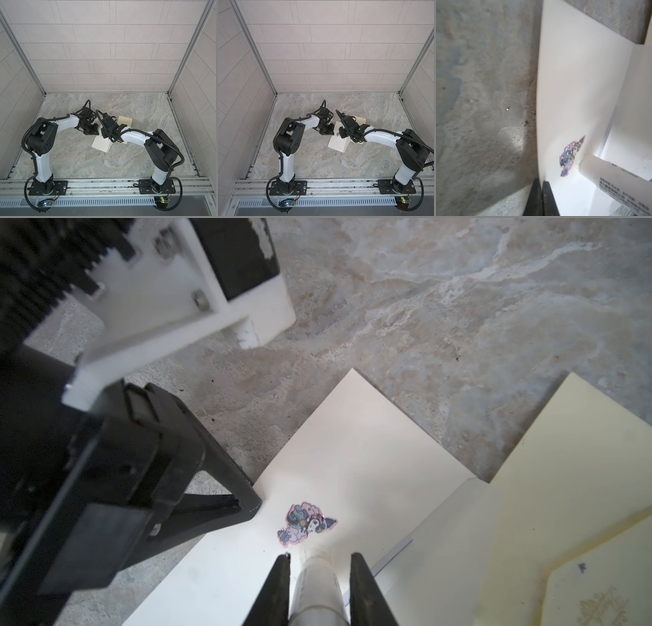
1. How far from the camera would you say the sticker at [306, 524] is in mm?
158
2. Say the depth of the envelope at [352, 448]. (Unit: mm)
165
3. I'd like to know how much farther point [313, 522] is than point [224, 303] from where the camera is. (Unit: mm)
71
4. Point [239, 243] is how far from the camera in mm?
85
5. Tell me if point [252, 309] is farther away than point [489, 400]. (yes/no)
no
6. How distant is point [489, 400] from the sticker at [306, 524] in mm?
151
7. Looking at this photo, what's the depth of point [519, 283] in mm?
173
